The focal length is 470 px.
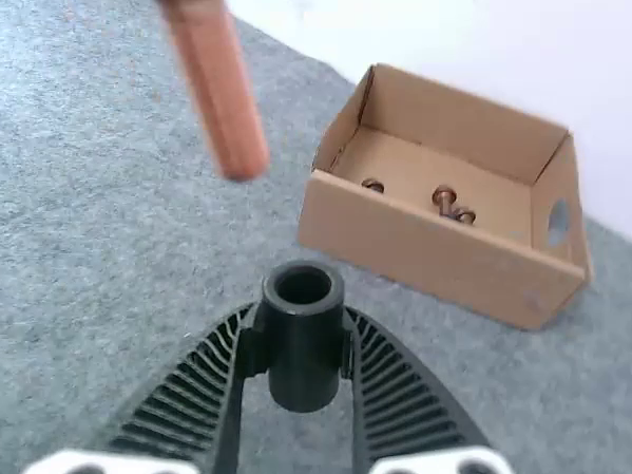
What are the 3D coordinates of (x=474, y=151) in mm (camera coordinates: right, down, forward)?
(154, -83, 458)

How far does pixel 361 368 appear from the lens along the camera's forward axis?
10.4 cm

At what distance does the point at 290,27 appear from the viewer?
1.825 ft

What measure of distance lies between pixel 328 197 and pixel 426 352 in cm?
12.1

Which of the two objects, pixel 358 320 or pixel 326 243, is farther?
pixel 326 243

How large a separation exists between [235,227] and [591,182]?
0.338 meters

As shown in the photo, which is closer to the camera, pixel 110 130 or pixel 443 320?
pixel 443 320

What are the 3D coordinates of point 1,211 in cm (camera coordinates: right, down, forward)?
(-21.0, -1.7, 32.5)

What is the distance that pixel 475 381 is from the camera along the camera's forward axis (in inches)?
12.05

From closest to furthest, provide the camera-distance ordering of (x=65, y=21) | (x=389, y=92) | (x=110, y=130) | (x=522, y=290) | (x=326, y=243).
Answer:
(x=522, y=290) → (x=326, y=243) → (x=110, y=130) → (x=389, y=92) → (x=65, y=21)

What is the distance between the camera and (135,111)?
0.423 metres

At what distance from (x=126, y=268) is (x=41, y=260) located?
50mm

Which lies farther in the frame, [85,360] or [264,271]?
[264,271]

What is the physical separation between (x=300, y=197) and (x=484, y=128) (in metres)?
0.191

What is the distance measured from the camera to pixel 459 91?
428mm

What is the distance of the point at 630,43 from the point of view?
1.234 feet

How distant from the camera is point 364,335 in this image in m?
0.116

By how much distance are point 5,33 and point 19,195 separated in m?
0.235

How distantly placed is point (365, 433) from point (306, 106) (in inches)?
16.95

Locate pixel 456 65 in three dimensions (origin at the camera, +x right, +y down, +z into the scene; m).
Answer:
(0.139, -0.169, 0.466)

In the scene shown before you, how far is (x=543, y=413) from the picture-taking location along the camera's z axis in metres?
0.300

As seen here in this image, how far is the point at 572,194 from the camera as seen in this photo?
1.209ft

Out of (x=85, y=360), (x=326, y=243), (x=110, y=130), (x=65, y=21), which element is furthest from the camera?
(x=65, y=21)
